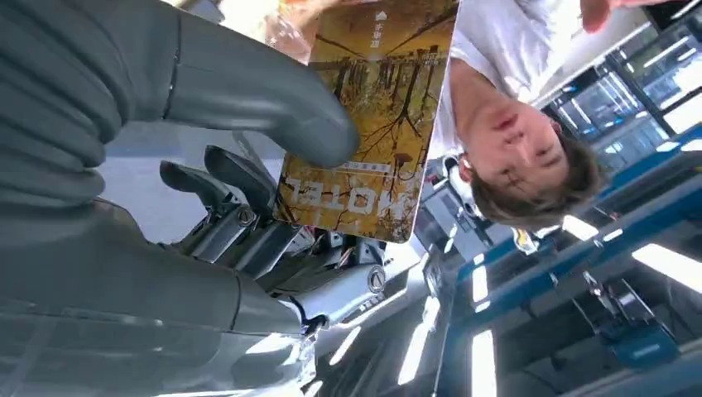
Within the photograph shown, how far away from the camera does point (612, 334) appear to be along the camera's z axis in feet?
6.295

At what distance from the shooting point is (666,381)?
71.68 inches

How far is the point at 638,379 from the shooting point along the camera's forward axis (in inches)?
74.48

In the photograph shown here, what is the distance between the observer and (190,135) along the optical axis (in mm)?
1513
